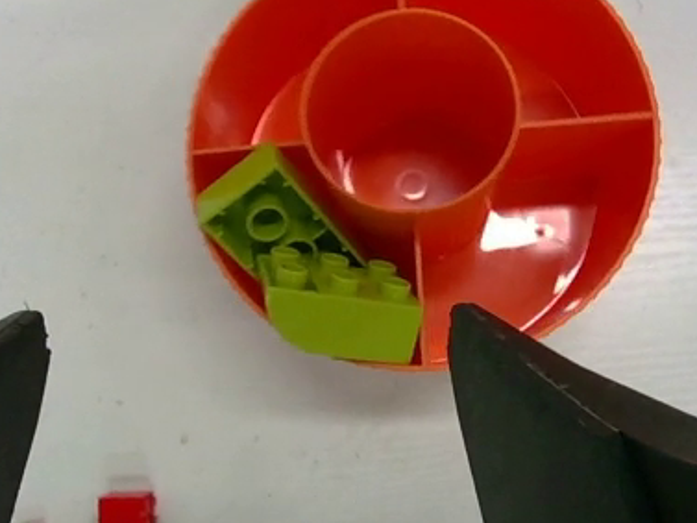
Point (259, 372) and point (548, 501) differ in depth, and the closer of them is point (548, 501).
Point (418, 355) and point (548, 501) are 0.139m apart.
Between point (241, 376) and point (2, 353), the one that lies farther from the camera is point (241, 376).
